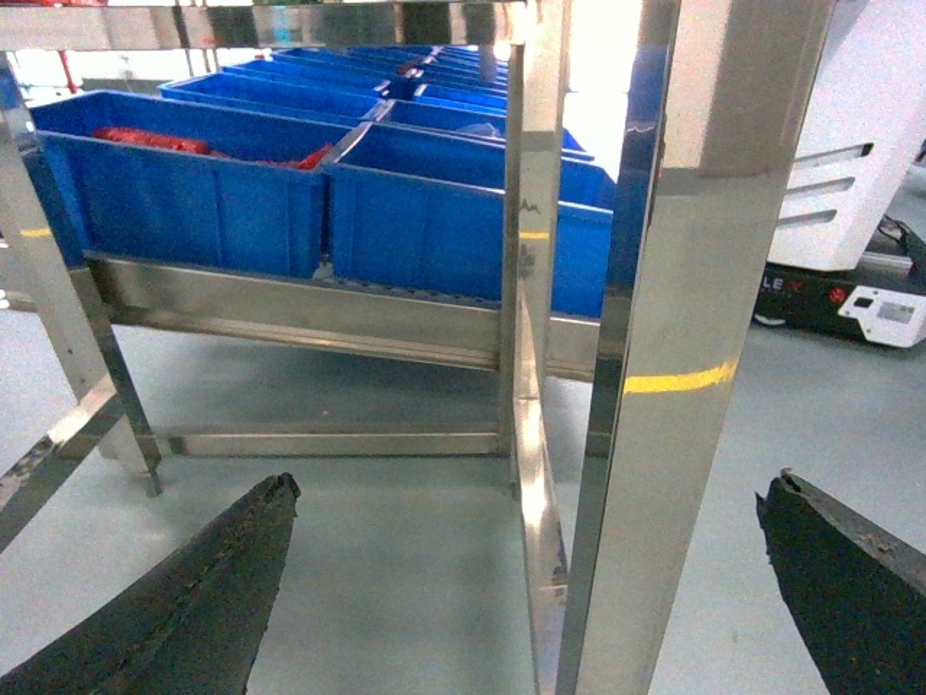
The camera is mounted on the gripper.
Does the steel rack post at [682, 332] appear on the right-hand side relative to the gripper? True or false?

True

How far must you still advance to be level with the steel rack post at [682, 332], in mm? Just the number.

86

